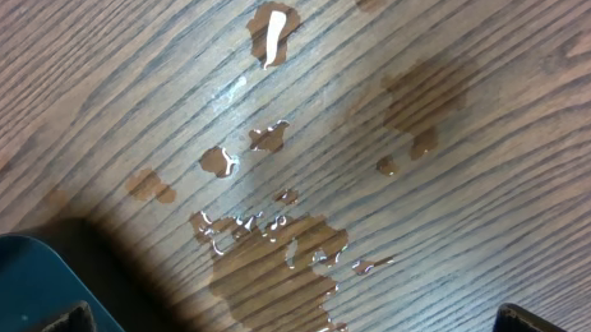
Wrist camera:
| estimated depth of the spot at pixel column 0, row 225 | 23.3 centimetres. |
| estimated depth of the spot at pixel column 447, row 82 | 19.9 centimetres. |
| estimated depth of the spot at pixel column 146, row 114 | 21.4 centimetres. |
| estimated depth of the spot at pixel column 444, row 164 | 20.7 centimetres. |
